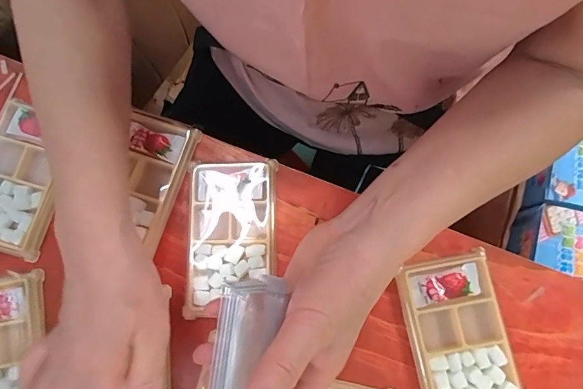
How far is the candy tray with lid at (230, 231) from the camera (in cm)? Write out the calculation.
Edges: (209, 162), (200, 317)
Physical size ≈ 13.5 cm
Size in the image = √((209 - 200)² + (317 - 162)²) = 155 px
Focal length ≈ 400 px
Distance from the camera = focal length × physical size / size in the image = 400 × 13.5 / 155 = 34.8 cm
